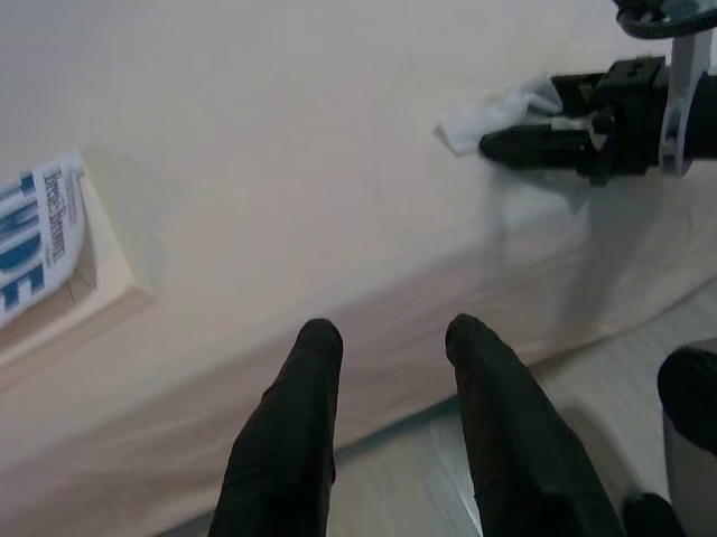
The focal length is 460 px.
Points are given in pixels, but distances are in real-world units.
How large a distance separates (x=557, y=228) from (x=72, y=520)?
32.8 centimetres

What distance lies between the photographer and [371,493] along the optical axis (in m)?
0.595

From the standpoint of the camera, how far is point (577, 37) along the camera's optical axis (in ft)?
1.053

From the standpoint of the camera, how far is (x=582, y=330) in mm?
349

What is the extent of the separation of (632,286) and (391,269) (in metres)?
0.200

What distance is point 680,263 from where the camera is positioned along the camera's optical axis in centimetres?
33.7

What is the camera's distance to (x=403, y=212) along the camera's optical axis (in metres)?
0.268

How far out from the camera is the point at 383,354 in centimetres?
27.2

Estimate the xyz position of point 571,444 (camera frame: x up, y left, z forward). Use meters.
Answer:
(-0.025, -0.030, 0.065)

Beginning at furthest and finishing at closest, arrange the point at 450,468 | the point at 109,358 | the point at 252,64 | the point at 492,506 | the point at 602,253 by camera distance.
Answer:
the point at 450,468, the point at 252,64, the point at 602,253, the point at 109,358, the point at 492,506

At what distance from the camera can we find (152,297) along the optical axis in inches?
10.01

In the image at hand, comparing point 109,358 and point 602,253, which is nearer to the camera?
point 109,358

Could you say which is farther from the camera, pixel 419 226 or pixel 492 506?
pixel 419 226

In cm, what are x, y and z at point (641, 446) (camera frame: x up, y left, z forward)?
(-22.9, -36.1, 58.4)

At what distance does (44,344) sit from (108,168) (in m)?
0.129

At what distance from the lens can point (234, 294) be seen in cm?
25.3

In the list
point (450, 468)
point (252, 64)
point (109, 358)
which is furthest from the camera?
point (450, 468)

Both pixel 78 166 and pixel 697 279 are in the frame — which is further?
pixel 697 279

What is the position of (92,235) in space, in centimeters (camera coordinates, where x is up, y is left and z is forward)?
(1.9, 15.6, 26.5)

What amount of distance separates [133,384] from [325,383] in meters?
0.199

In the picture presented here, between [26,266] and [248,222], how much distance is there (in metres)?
0.125

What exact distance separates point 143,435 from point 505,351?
224mm

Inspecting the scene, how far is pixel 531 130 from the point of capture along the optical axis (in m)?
0.280
